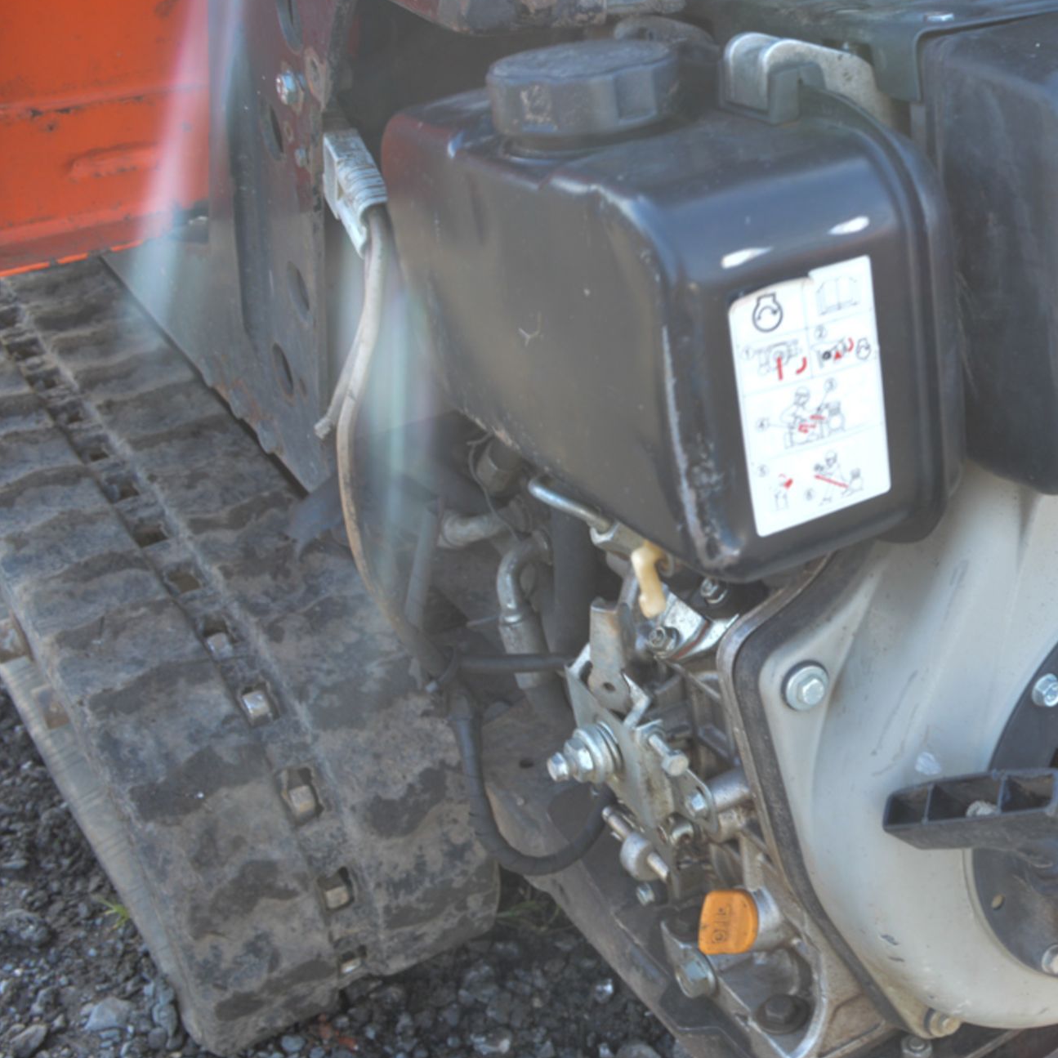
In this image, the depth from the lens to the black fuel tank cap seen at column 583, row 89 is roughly 819 millimeters.
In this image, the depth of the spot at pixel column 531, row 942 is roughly 1218 millimeters.
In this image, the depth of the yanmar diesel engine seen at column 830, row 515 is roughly 833 millimeters.
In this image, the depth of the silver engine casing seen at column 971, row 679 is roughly 907 millimeters.
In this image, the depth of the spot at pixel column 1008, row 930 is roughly 953 millimeters.
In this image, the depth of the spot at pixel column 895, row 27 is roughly 851 millimeters.
